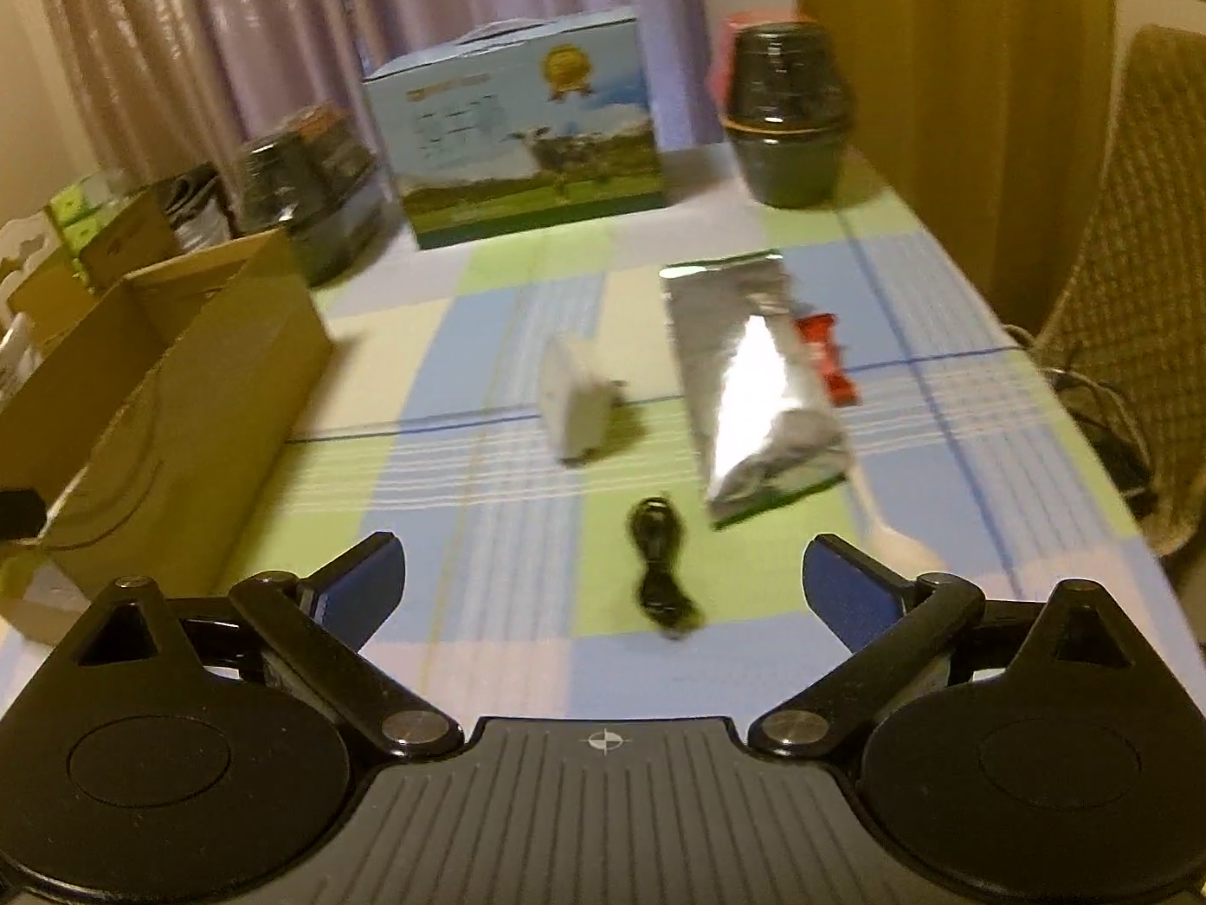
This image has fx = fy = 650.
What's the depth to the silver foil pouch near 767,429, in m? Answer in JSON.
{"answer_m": 0.339}
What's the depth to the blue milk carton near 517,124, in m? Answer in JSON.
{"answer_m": 0.588}
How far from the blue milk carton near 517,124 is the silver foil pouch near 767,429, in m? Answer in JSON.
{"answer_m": 0.409}
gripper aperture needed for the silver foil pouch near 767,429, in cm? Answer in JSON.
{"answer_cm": 7.8}
